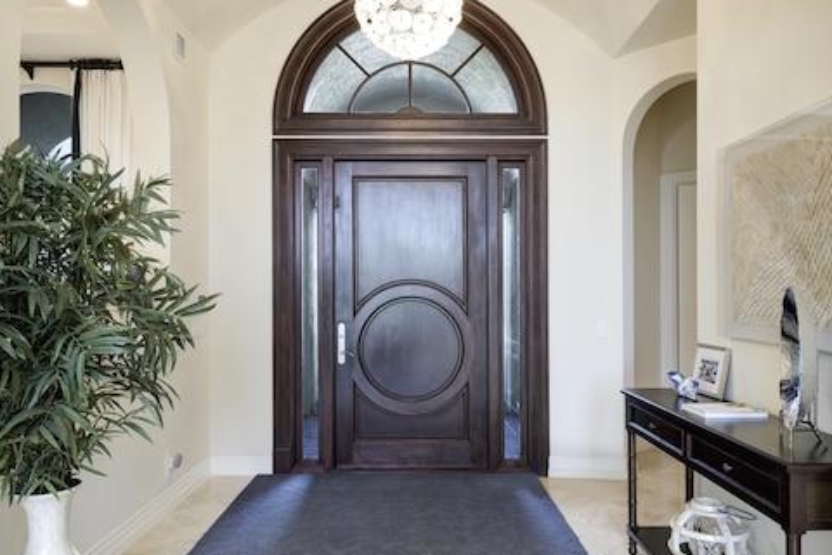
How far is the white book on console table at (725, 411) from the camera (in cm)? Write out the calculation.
Opposite edges: (681, 410), (768, 414)
Actual size: about 32.2 cm
Apparent size = sqrt((768 - 681)^2 + (414 - 410)^2) = 87 px
Focal length: about 680 px
Distance = focal length * actual size / apparent size = 680 * 32.2 / 87 = 251.7 cm
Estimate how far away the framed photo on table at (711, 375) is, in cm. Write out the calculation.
Opposite edges: (715, 345), (708, 397)
Actual size: about 23.0 cm
Apparent size = sqrt((715 - 708)^2 + (397 - 345)^2) = 52 px
Distance = focal length * actual size / apparent size = 680 * 23.0 / 52 = 300.8 cm
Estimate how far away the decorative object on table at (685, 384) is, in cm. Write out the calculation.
Opposite edges: (667, 376), (699, 388)
Actual size: about 14.7 cm
Apparent size = sqrt((699 - 667)^2 + (388 - 376)^2) = 34 px
Distance = focal length * actual size / apparent size = 680 * 14.7 / 34 = 294.0 cm
